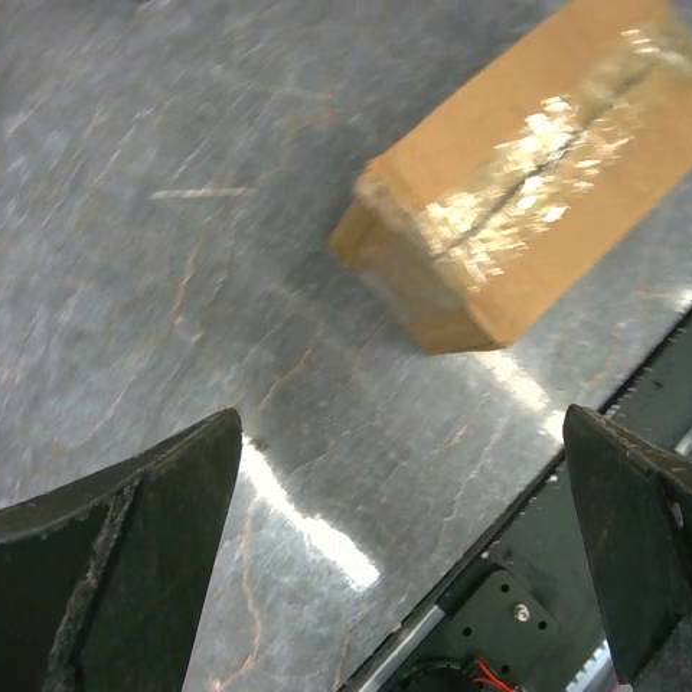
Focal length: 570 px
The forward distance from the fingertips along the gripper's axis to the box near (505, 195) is 15.9 cm.
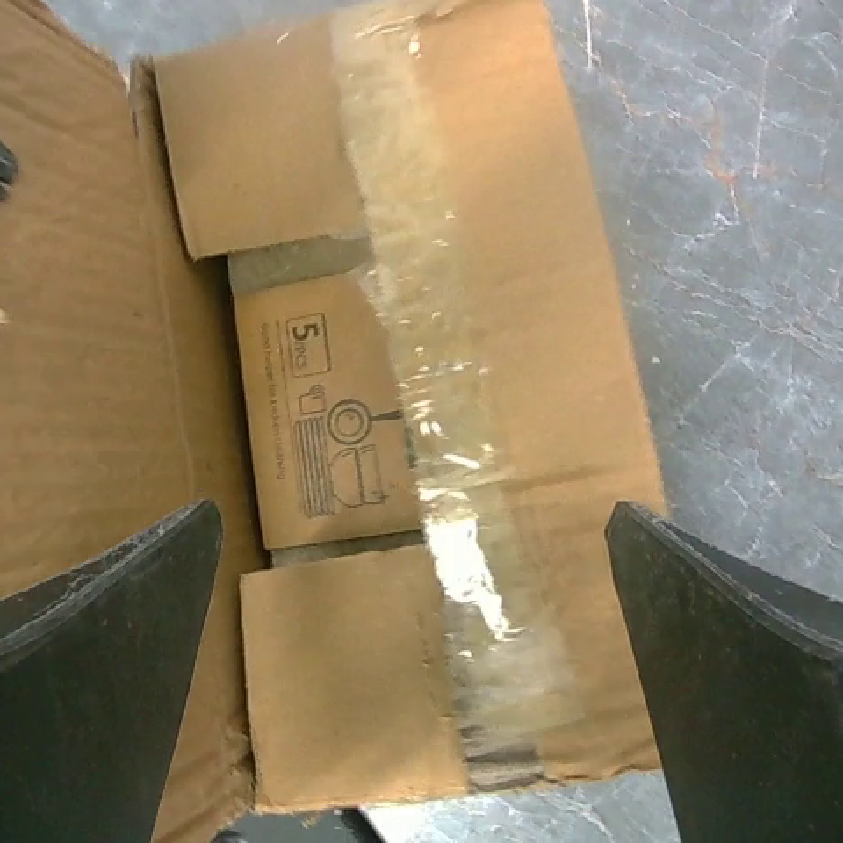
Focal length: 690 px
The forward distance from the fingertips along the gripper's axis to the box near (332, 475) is 3.1 cm.
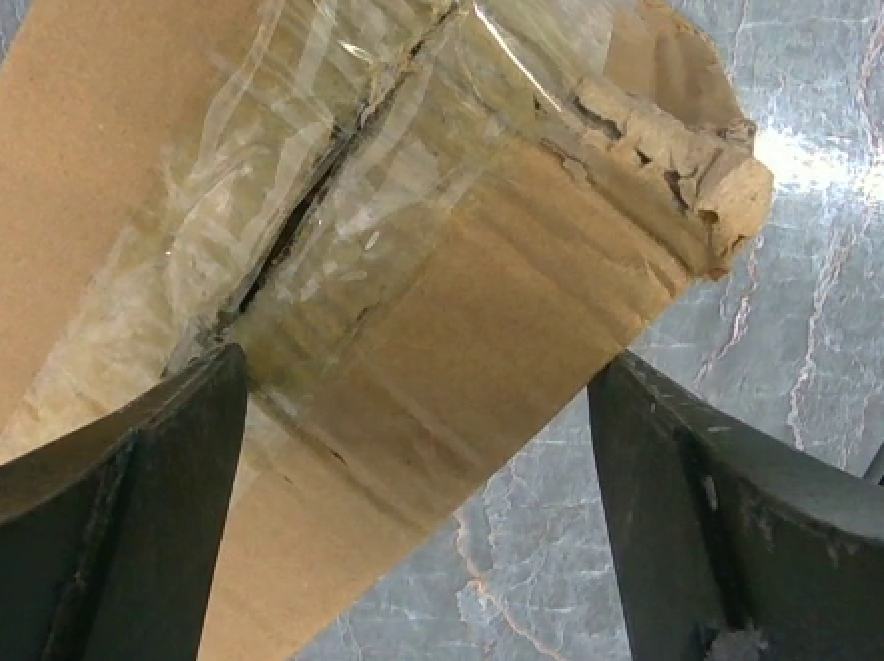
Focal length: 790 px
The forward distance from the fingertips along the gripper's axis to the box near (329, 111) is 1.4 cm.
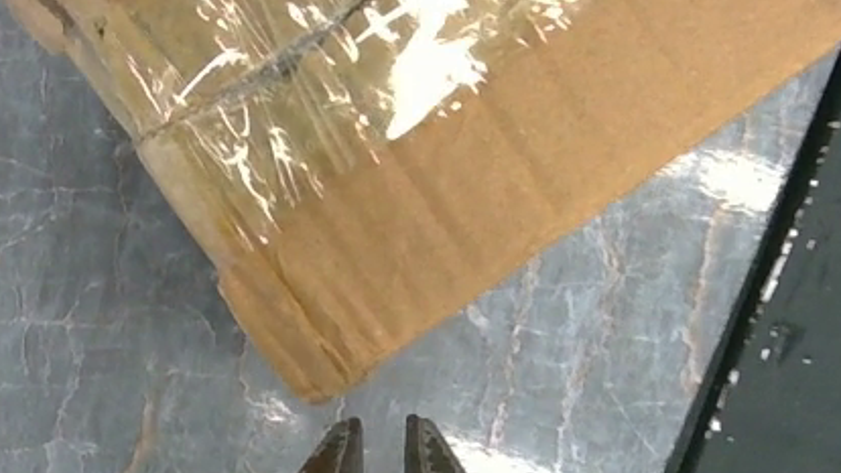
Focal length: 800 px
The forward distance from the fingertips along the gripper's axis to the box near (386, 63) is 4.5 cm.
